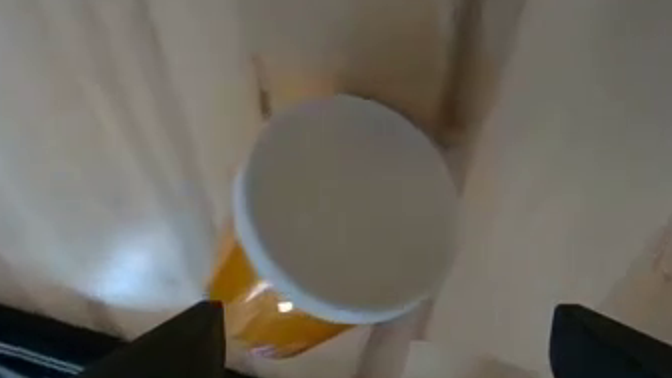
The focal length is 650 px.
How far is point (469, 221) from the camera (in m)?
0.16
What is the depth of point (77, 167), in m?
0.19
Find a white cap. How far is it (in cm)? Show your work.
Position in the image: (347, 205)
Edge pixels: (248, 158), (449, 263)
Size in the image = sqrt((449 - 248)^2 + (263 - 158)^2) = 227 px
Physical size: about 4.0 cm
Distance from the camera = focal length * physical size / size in the image = 650 * 4.0 / 227 = 11.5 cm
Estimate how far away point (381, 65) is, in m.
0.12
